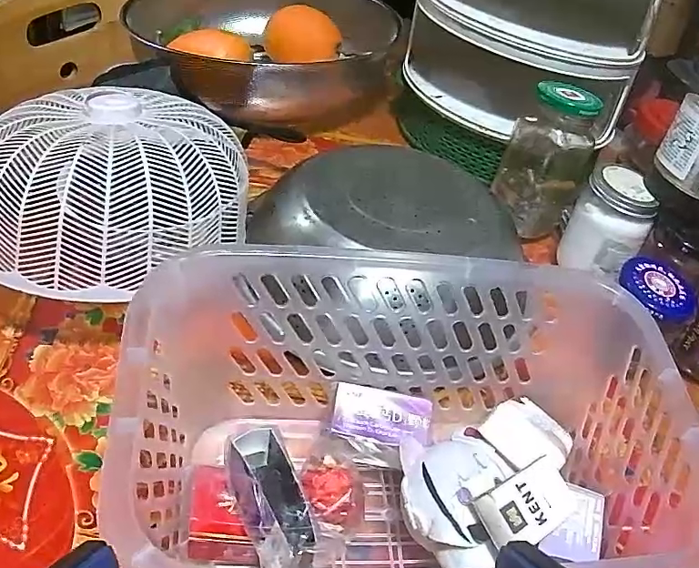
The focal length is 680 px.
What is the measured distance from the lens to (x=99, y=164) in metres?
0.406

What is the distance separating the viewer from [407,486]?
13.61 inches

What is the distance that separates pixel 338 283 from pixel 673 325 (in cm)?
27.0

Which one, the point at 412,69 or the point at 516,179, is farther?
the point at 412,69

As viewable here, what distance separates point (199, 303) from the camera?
35.7 cm

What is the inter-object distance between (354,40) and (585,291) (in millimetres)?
496

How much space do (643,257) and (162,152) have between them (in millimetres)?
386

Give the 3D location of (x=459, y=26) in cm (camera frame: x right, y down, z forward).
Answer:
(10.3, -24.3, 59.9)

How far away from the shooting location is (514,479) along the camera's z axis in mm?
333

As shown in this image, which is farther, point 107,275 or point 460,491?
point 107,275

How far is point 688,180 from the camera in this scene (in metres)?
0.495

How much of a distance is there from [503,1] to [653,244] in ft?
0.871

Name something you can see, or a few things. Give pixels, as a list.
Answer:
- white mesh cover [100, 189]
- clear plastic basket [395, 295]

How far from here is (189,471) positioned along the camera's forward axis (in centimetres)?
38.1

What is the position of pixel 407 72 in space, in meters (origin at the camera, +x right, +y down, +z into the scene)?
(0.063, -0.228, 0.703)

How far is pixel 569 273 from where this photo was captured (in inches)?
15.35

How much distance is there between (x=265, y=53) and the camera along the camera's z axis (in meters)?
0.780

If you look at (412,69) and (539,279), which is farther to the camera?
(412,69)
